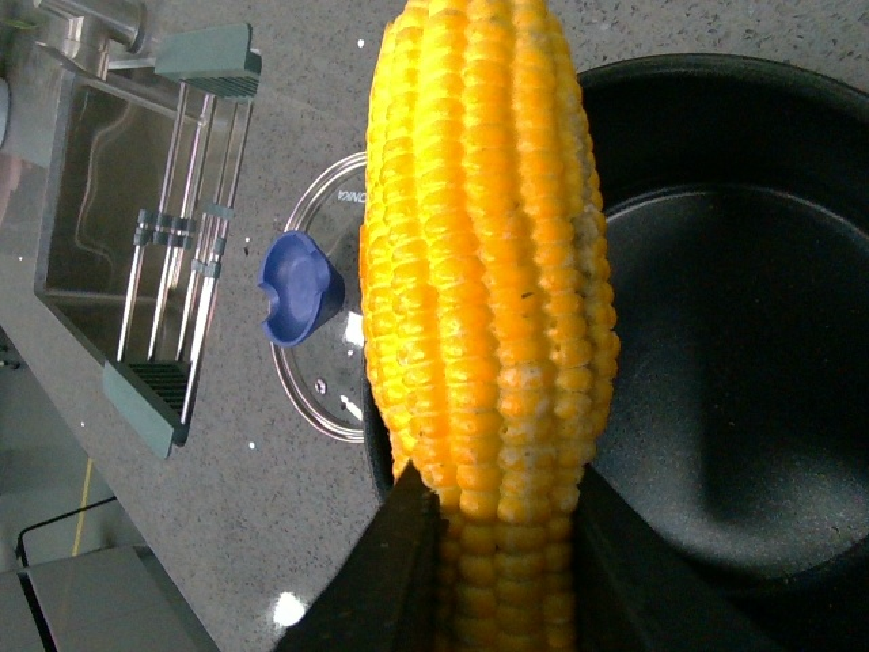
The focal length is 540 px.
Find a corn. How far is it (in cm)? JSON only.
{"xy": [490, 315], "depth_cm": 8.0}
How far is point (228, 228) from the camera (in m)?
0.44
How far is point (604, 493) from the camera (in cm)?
8.2
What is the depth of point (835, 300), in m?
0.17
